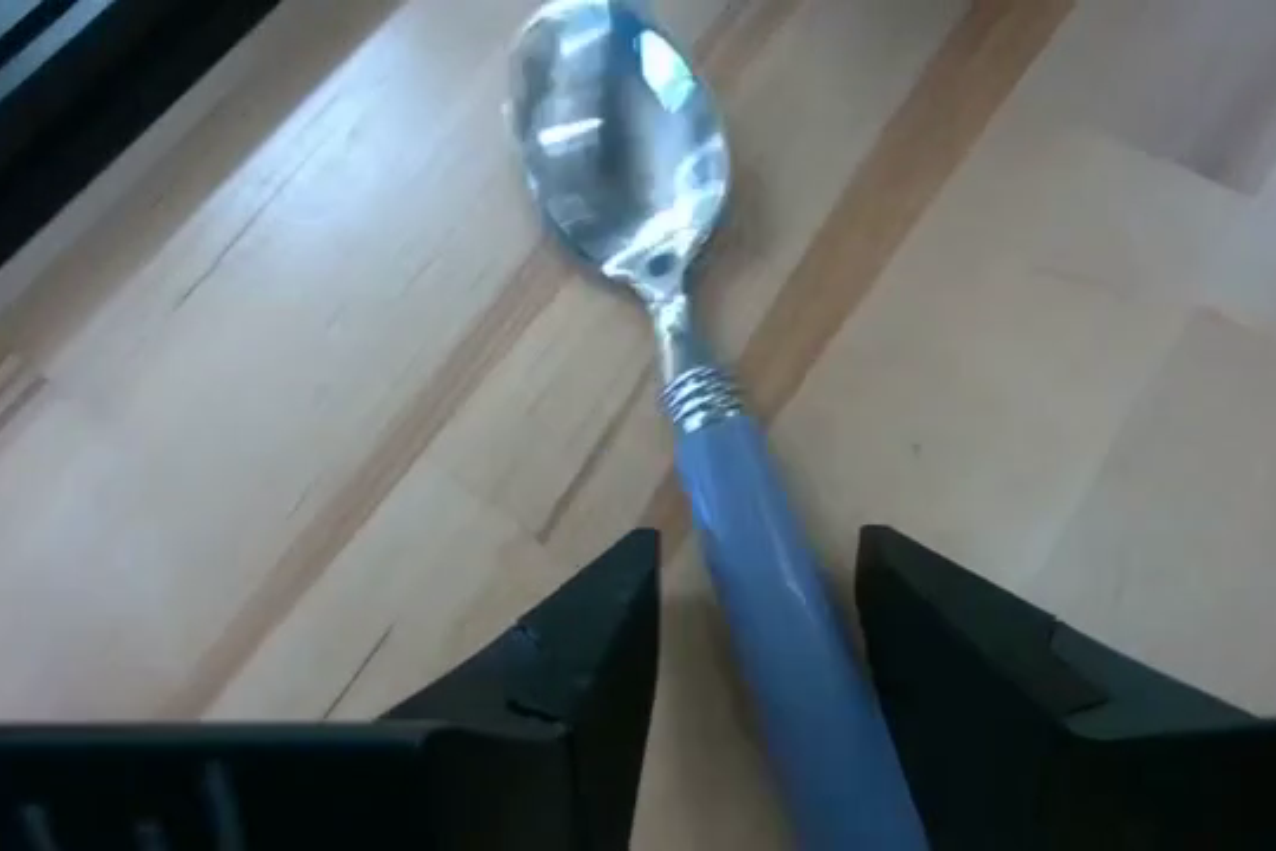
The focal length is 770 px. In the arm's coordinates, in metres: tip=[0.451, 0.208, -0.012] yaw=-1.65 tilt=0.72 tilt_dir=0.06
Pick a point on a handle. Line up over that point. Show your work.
Handle: at (837, 767)
Going straight down, the gripper lands at: (768, 565)
Gap right in the image: about 0.007 m
Gap up in the image: about -0.026 m
Image right, in the arm's axes = (cos(yaw), sin(yaw)) = (cos(-1.65), sin(-1.65)) = (-0.079, -0.997)
Image up, in the arm's axes = (-sin(yaw), cos(yaw)) = (0.997, -0.079)
Move = gap right * image right + gap up * image up = 0.007 * (-0.079, -0.997) + (-0.026) * (0.997, -0.079) = (-0.026, -0.005) m
Target = tip + move = (0.451, 0.208) + (-0.026, -0.005) = (0.425, 0.203) m
Length of the move = sqrt((-0.026)^2 + (-0.005)^2) = 0.026 m
Lined up before moving (within 0.02 m)? 0.026 >= 0.02, so no
